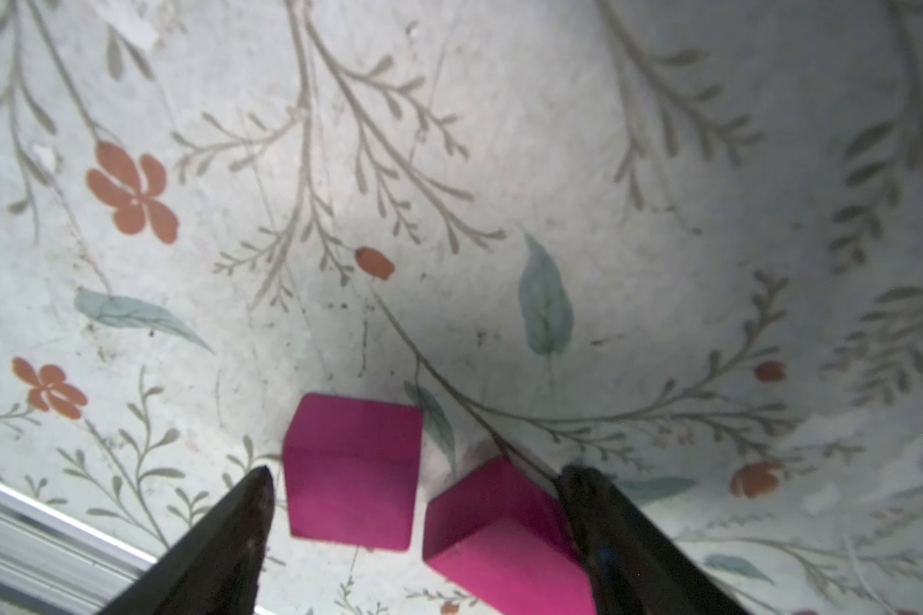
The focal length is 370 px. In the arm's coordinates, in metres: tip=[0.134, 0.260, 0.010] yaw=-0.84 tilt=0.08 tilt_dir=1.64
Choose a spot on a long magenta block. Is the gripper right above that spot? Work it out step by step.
Long magenta block: at (499, 538)
Where the gripper would land: (433, 475)
Error right in the picture ≈ 0.017 m
Error up in the picture ≈ -0.002 m
Picture right, in the arm's axes = (cos(yaw), sin(yaw)) = (cos(-0.84), sin(-0.84)) = (0.667, -0.745)
Picture up, in the arm's axes = (-sin(yaw), cos(yaw)) = (0.745, 0.667)
Move = error right × picture right + error up × picture up = 0.017 × (0.667, -0.745) + (-0.002) × (0.745, 0.667) = (0.010, -0.014) m
Target = tip + move = (0.134, 0.260) + (0.010, -0.014) = (0.144, 0.246) m
Distance to move = √(0.010² + (-0.014)²) = 0.017 m
Lined up (within 0.02 m)? 0.017 < 0.02, so yes
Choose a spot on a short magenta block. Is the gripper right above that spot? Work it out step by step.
Short magenta block: at (353, 474)
Where the gripper would land: (433, 475)
Error right in the picture ≈ -0.016 m
Error up in the picture ≈ 0.016 m
Picture right, in the arm's axes = (cos(yaw), sin(yaw)) = (cos(-0.84), sin(-0.84)) = (0.667, -0.745)
Picture up, in the arm's axes = (-sin(yaw), cos(yaw)) = (0.745, 0.667)
Move = error right × picture right + error up × picture up = -0.016 × (0.667, -0.745) + 0.016 × (0.745, 0.667) = (0.001, 0.023) m
Target = tip + move = (0.134, 0.260) + (0.001, 0.023) = (0.135, 0.283) m
Distance to move = √(0.001² + 0.023²) = 0.023 m
Lined up (within 0.02 m)? 0.023 ≥ 0.02, so no
